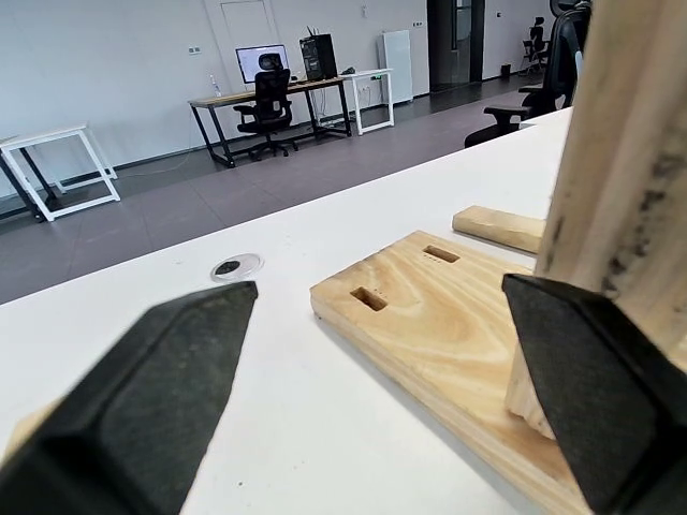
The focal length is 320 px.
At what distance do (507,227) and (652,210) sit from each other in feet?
0.89

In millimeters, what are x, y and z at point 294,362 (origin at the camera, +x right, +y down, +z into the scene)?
(-46, 69, 255)

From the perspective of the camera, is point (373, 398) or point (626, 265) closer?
point (626, 265)

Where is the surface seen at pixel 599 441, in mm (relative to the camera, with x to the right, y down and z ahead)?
(46, 31, 60)

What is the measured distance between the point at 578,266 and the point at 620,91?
0.160 feet

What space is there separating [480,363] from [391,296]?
85 millimetres

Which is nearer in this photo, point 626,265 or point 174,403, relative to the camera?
point 174,403

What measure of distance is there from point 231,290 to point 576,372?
8.2 centimetres

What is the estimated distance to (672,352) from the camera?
0.09 meters

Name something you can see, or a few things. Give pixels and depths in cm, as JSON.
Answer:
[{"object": "upright leg", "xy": [623, 162], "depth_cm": 8.8}, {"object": "board", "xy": [430, 312], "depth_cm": 23.8}]

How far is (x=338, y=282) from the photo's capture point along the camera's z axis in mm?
282

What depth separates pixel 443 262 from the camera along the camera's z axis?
0.29 meters

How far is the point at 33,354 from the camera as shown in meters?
0.31

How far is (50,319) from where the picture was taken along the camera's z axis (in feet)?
1.16

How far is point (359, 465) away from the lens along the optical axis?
18.8cm

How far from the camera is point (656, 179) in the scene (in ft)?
0.28

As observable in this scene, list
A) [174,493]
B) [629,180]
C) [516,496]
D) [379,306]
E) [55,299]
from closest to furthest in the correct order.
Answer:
1. [174,493]
2. [629,180]
3. [516,496]
4. [379,306]
5. [55,299]

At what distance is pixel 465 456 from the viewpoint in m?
0.18
